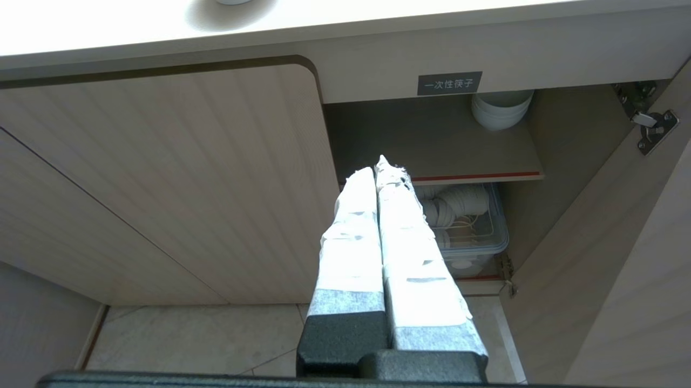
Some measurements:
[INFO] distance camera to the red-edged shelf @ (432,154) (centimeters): 75.5
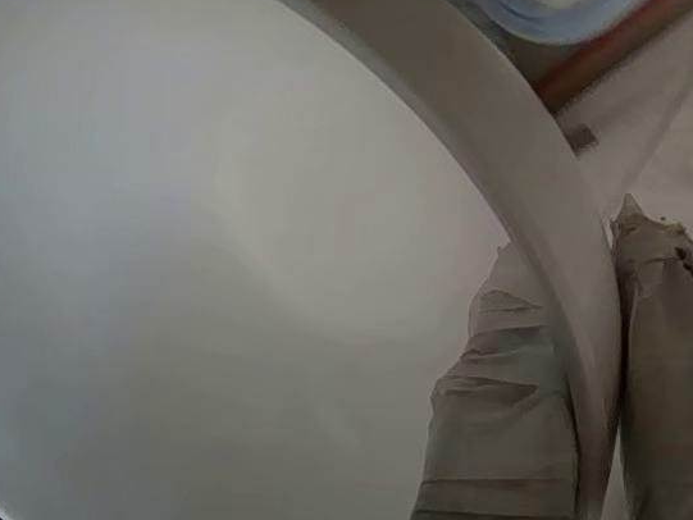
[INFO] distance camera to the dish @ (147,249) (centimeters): 14.0
